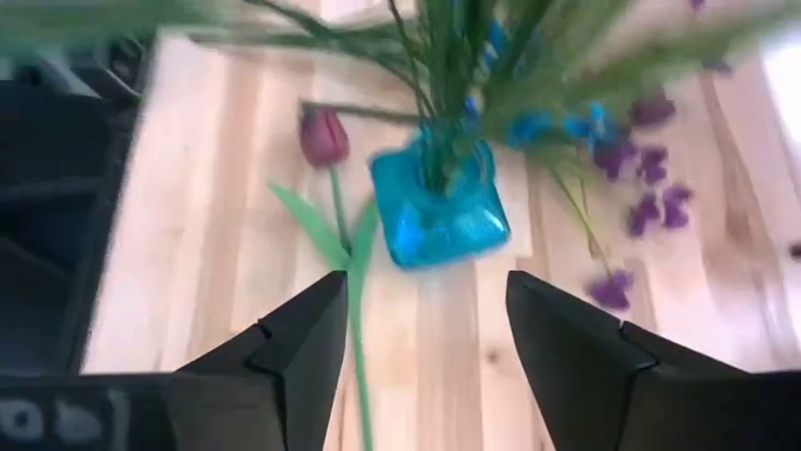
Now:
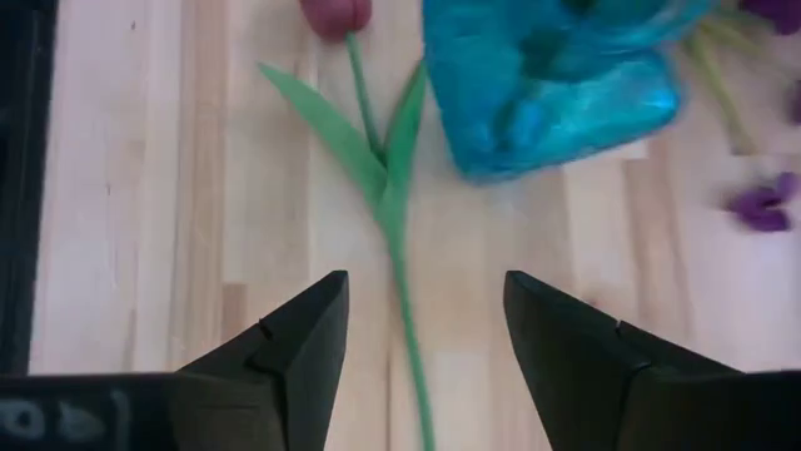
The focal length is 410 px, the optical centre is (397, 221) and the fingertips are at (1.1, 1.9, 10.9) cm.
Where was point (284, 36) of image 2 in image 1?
[288, 164]
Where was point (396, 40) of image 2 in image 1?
[363, 171]
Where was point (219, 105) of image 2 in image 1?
[240, 207]
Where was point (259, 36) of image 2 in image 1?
[272, 163]
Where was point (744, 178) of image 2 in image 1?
[598, 273]
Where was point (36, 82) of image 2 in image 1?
[113, 183]
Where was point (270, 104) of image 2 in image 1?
[275, 208]
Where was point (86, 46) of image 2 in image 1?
[151, 161]
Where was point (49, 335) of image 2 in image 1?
[96, 366]
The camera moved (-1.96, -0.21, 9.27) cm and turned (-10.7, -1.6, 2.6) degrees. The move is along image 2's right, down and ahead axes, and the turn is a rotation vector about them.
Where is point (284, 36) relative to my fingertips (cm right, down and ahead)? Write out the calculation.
Match in image 1: (288, 164)
Lens distortion: small
With the camera's turn undone = (288, 164) rotated by (10.7, 1.6, -2.6) degrees = (291, 89)
Shift in y = 89 - 36 = 53 px
Pixels from centre = 89 - 221 = -132 px
Depth = (focal length · move down - pixels from centre · move ahead) / shift = (410 · (-0.21) - (-132) · 9.27) / 53 = (-86.1 - (-1223.64)) / 53 = 1137.54 / 53 = 21.5 cm
Right of the camera = (x - centre x) · depth / focal length = (284 - 397) · 21.5 / 410 = -5.9 cm
Down from the camera = (y - centre y) · depth / focal length = (36 - 221) · 21.5 / 410 = -9.7 cm
Offset = (right, down, depth) - fingertips = (-5.9, -9.7, 21.5) - (1.1, 1.9, 10.9) = (-7.0, -11.6, 10.6) cm
Would the fingertips close on that exact spot? no
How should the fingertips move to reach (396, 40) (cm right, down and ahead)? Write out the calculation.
Match in image 1: (363, 171)
Lens distortion: small
With the camera's turn undone = (363, 171) rotated by (10.7, 1.6, -2.6) degrees = (369, 92)
Shift in y = 92 - 40 = 52 px
Pixels from centre = 92 - 221 = -129 px
Depth = (focal length · move down - pixels from centre · move ahead) / shift = (410 · (-0.21) - (-129) · 9.27) / 52 = (-86.1 - (-1195.83)) / 52 = 1109.73 / 52 = 21.3 cm
Right of the camera = (x - centre x) · depth / focal length = (396 - 397) · 21.3 / 410 = -0.1 cm
Down from the camera = (y - centre y) · depth / focal length = (40 - 221) · 21.3 / 410 = -9.4 cm
Offset = (right, down, depth) - fingertips = (-0.1, -9.4, 21.3) - (1.1, 1.9, 10.9) = (-1.2, -11.3, 10.4) cm
Would the fingertips close on that exact spot? no
